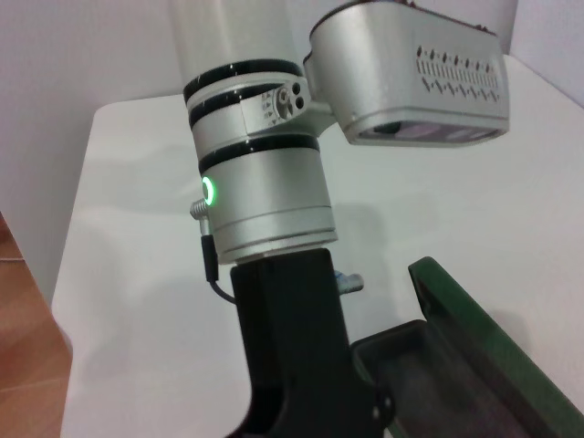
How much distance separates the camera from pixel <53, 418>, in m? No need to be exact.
1.13 m or so.
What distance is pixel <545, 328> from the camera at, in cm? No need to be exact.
Depth: 42 cm.
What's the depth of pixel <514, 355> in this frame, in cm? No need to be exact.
I'd estimate 30 cm.
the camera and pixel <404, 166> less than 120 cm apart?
yes
